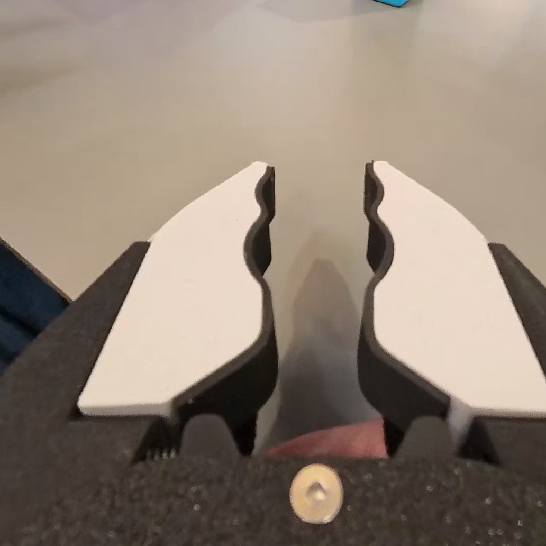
Give an estimate of the distance between the spot at (48,58) and the spot at (409,381). (Unit: inches) Answer in JSON.
=> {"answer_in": 11.7}
At what distance from the camera does the spot at (48,58) appear? (Unit: inches) Answer in JSON.
=> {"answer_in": 10.5}
Note to self: check how much farther the spot at (387,119) is from the camera than the spot at (169,294). (Unit: inches) Answer in JSON.
=> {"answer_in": 4.9}
How far is the spot at (387,119) from the spot at (304,488)? (Unit: inches) Answer in JSON.
=> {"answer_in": 7.7}
